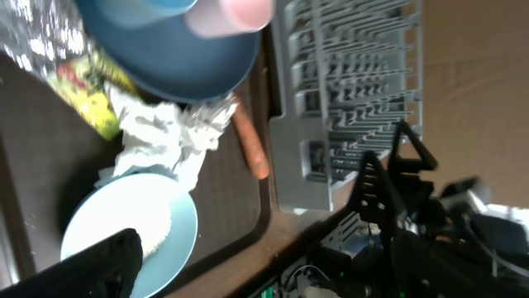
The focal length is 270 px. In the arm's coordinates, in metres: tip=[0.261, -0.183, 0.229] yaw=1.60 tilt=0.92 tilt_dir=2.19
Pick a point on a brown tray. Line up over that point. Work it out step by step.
Brown tray: at (55, 153)
Going straight down, the gripper lands at: (97, 187)
Gap right in the picture ≈ -0.023 m
Gap up in the picture ≈ 0.028 m
Picture right, in the arm's axes = (cos(yaw), sin(yaw)) = (cos(1.60), sin(1.60)) = (-0.029, 1.000)
Picture up, in the arm's axes = (-sin(yaw), cos(yaw)) = (-1.000, -0.029)
Move = gap right × picture right + gap up × picture up = -0.023 × (-0.029, 1.000) + 0.028 × (-1.000, -0.029) = (-0.027, -0.024) m
Goal = tip + move = (0.261, -0.183) + (-0.027, -0.024) = (0.234, -0.207) m
Length of the move = √((-0.027)² + (-0.024)²) = 0.036 m
Lined up before moving (within 0.02 m)? 0.036 ≥ 0.02, so no
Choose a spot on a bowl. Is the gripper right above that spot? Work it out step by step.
Bowl: at (138, 189)
Going straight down, the gripper lands at: (97, 187)
Gap right in the picture ≈ 0.044 m
Gap up in the picture ≈ -0.009 m
Picture right, in the arm's axes = (cos(yaw), sin(yaw)) = (cos(1.60), sin(1.60)) = (-0.029, 1.000)
Picture up, in the arm's axes = (-sin(yaw), cos(yaw)) = (-1.000, -0.029)
Move = gap right × picture right + gap up × picture up = 0.044 × (-0.029, 1.000) + (-0.009) × (-1.000, -0.029) = (0.008, 0.044) m
Goal = tip + move = (0.261, -0.183) + (0.008, 0.044) = (0.269, -0.139) m
Length of the move = √(0.008² + 0.044²) = 0.045 m
Lined up (within 0.02 m)? 0.045 ≥ 0.02, so no
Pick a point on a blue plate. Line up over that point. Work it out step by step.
Blue plate: at (188, 69)
Going straight down, the gripper lands at: (97, 187)
Gap right in the picture ≈ 0.101 m
Gap up in the picture ≈ 0.128 m
Picture right, in the arm's axes = (cos(yaw), sin(yaw)) = (cos(1.60), sin(1.60)) = (-0.029, 1.000)
Picture up, in the arm's axes = (-sin(yaw), cos(yaw)) = (-1.000, -0.029)
Move = gap right × picture right + gap up × picture up = 0.101 × (-0.029, 1.000) + 0.128 × (-1.000, -0.029) = (-0.131, 0.097) m
Goal = tip + move = (0.261, -0.183) + (-0.131, 0.097) = (0.130, -0.086) m
Length of the move = √((-0.131)² + 0.097²) = 0.163 m
Lined up before moving (within 0.02 m)? 0.163 ≥ 0.02, so no
